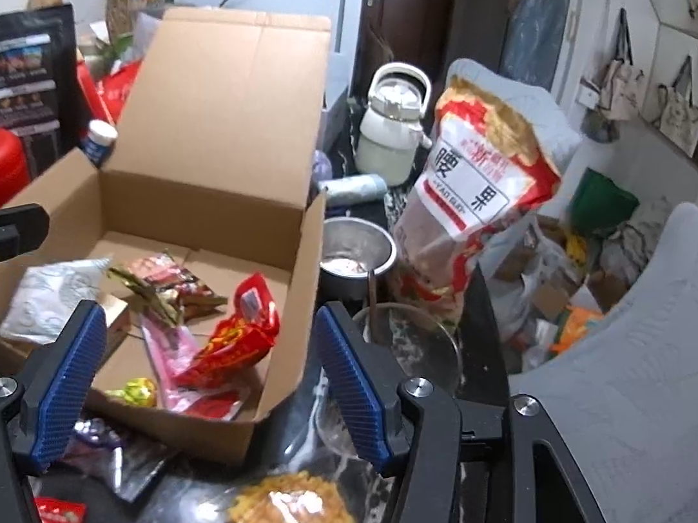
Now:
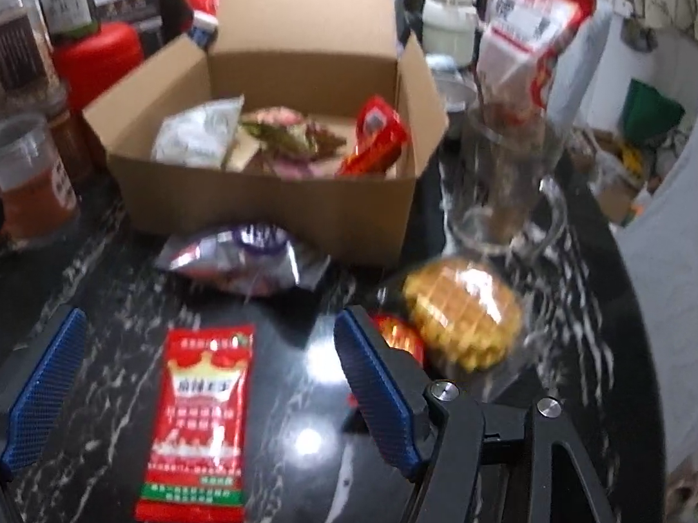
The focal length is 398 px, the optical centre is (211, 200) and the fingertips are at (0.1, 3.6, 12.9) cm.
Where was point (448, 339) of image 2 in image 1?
out of view
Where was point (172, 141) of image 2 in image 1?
[22, 310]
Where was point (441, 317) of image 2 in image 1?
out of view
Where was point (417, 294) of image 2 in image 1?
[238, 521]
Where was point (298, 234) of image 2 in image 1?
[136, 430]
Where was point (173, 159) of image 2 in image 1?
[20, 334]
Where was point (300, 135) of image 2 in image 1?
[168, 303]
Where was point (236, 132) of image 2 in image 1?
[100, 289]
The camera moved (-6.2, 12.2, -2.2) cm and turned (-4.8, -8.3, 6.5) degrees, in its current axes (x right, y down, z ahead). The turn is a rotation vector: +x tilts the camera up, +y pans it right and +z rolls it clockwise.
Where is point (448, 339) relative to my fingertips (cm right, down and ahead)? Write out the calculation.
Same point in image 1: out of view, so can't triangulate
Estimated depth ~ 19.2 cm
Right of the camera ~ 13.8 cm
Down from the camera ~ 8.1 cm
Offset = (right, down, depth) - fingertips = (13.8, 8.1, 19.2) - (0.1, 3.6, 12.9) = (13.7, 4.5, 6.3) cm
Between the fingers? no
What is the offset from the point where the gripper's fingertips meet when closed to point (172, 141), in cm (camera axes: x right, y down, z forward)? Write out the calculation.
Same point in image 1: (22, 310)
Lens distortion: too large to triangulate
Estimated depth ~ 32.7 cm
Right of the camera = (x - centre x) * depth / focal length = (172 - 211) * 32.7 / 398 = -3.2 cm
Down from the camera = (y - centre y) * depth / focal length = (141 - 200) * 32.7 / 398 = -4.8 cm
Offset = (right, down, depth) - fingertips = (-3.2, -4.8, 32.7) - (0.1, 3.6, 12.9) = (-3.3, -8.4, 19.8) cm
Between the fingers? no
